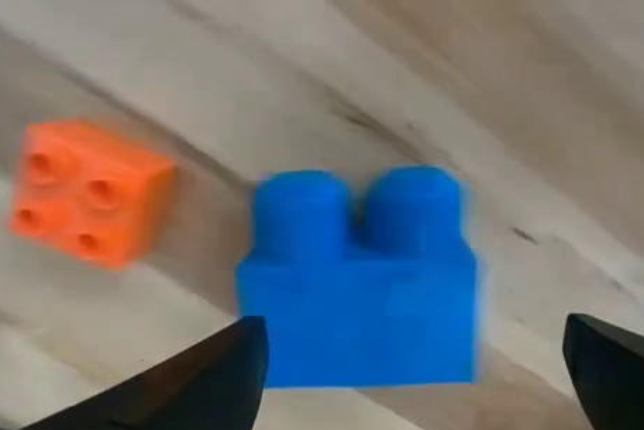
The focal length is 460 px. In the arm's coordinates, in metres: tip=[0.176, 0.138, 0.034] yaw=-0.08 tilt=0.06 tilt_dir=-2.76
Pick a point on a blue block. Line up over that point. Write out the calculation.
Blue block: at (358, 298)
Spot straight below the gripper: (418, 297)
Error right in the picture ≈ -0.017 m
Error up in the picture ≈ 0.000 m
Picture right, in the arm's axes = (cos(yaw), sin(yaw)) = (cos(-0.08), sin(-0.08)) = (0.997, -0.080)
Picture up, in the arm's axes = (-sin(yaw), cos(yaw)) = (0.080, 0.997)
Move = error right × picture right + error up × picture up = -0.017 × (0.997, -0.080) + 0.000 × (0.080, 0.997) = (-0.017, 0.001) m
Goal = tip + move = (0.176, 0.138) + (-0.017, 0.001) = (0.159, 0.139) m
Length of the move = √((-0.017)² + 0.001²) = 0.017 m
Already lined up (within 0.02 m)? 0.017 < 0.02, so yes
